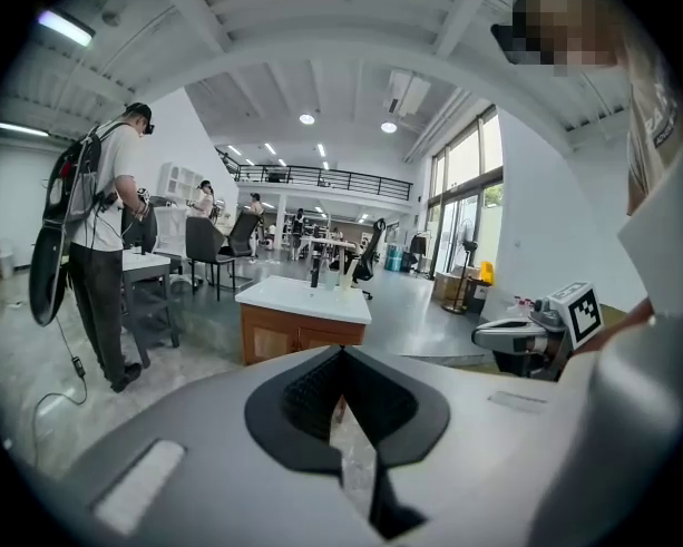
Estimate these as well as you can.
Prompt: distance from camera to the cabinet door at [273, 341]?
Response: 0.72 meters

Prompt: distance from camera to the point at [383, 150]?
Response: 5.46 meters

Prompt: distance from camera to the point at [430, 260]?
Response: 4.68 meters

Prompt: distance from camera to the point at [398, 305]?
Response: 2.28 meters

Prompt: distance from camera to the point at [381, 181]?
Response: 5.79 meters

